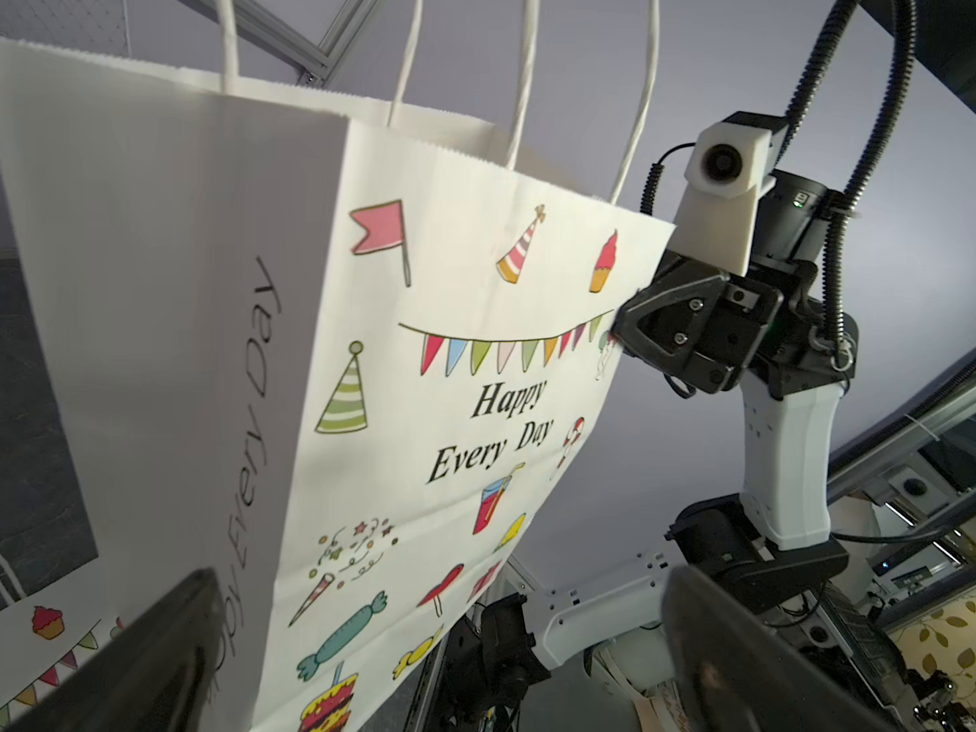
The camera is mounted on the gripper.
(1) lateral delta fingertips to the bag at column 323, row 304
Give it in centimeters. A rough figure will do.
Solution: 2cm to the left
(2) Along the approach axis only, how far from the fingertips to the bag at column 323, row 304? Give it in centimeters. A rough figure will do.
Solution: Approx. 2cm
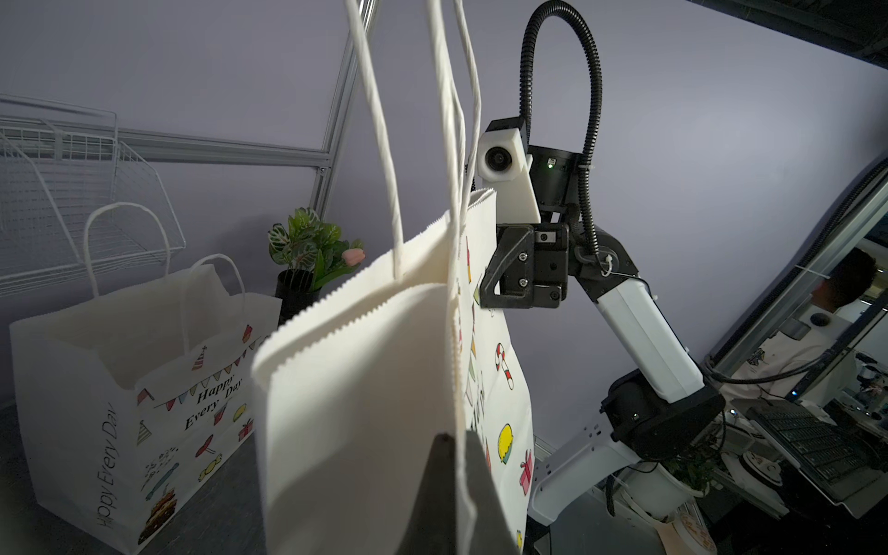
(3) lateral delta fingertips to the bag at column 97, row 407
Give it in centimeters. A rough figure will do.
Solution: 36cm to the left
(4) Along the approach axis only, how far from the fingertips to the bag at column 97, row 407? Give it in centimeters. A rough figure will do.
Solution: Approx. 16cm
